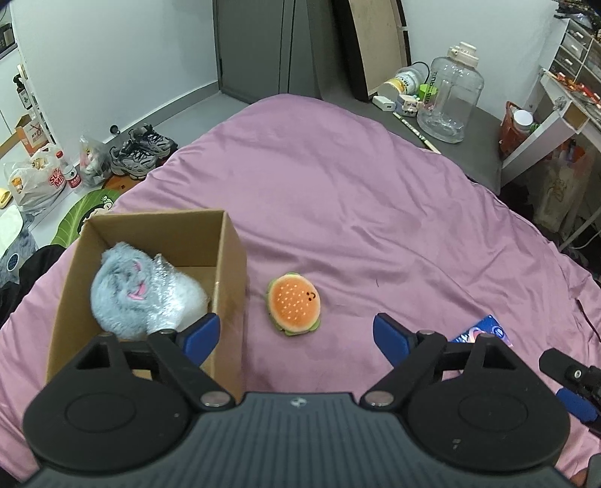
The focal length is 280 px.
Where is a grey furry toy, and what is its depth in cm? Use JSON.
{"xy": [120, 289], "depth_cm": 20.3}
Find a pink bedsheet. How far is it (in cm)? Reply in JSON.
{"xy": [357, 210], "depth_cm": 33.6}
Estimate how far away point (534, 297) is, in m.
0.269
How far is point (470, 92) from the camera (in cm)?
40.1
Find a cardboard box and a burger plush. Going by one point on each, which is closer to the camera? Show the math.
Cardboard box: pixel (229, 263), depth ≈ 21.1 cm
Burger plush: pixel (294, 304), depth ≈ 24.9 cm
Comparison: 21.1 < 24.9
Closer: cardboard box
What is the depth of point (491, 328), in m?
0.238
